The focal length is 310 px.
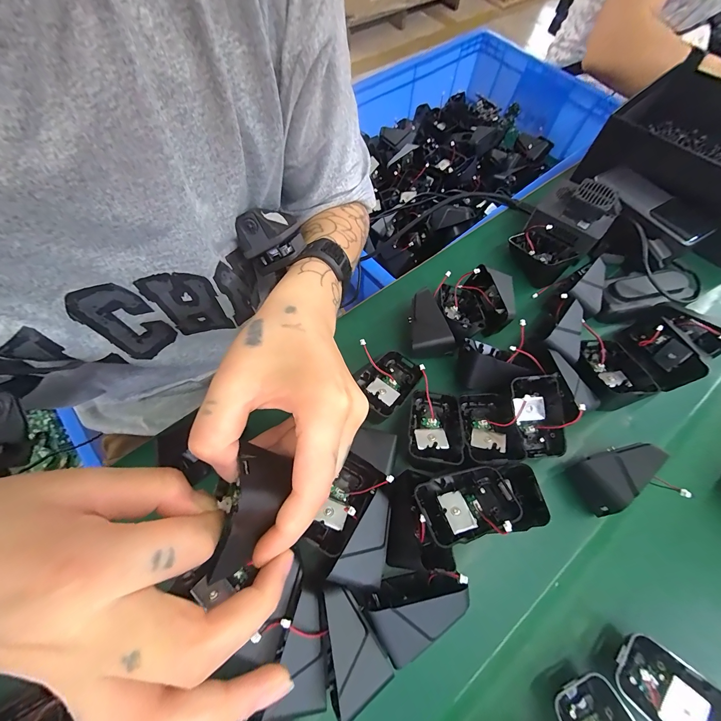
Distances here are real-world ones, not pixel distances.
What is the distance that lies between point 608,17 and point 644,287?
0.54 metres

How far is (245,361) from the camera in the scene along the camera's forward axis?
158 millimetres

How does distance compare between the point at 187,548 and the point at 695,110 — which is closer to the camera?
the point at 187,548

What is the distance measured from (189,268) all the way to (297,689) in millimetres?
272

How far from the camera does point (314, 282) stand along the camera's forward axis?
0.714ft

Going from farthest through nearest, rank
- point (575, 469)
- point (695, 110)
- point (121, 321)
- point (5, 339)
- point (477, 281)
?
point (695, 110) → point (477, 281) → point (575, 469) → point (121, 321) → point (5, 339)

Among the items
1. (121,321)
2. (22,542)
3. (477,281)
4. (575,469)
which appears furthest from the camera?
(477,281)

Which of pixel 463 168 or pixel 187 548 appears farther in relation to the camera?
pixel 463 168

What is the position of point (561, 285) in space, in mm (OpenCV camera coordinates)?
(230, -85, 357)

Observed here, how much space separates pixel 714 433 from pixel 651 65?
0.55m

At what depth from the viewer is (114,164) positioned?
0.14 m

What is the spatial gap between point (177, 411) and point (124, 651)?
0.30 meters

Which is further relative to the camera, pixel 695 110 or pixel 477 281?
pixel 695 110

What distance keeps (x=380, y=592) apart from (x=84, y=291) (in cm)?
28.9

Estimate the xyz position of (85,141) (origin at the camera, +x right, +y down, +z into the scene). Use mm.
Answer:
(-115, -91, 131)

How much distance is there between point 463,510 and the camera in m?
0.23

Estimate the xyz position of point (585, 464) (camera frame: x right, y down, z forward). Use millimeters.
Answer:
(182, 84, 253)

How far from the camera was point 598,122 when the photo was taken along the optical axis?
24.73 inches

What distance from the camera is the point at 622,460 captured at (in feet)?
0.81

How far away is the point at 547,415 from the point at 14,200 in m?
0.37

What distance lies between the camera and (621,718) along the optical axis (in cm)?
20.4

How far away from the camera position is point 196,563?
132 mm

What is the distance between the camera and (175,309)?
0.764 feet
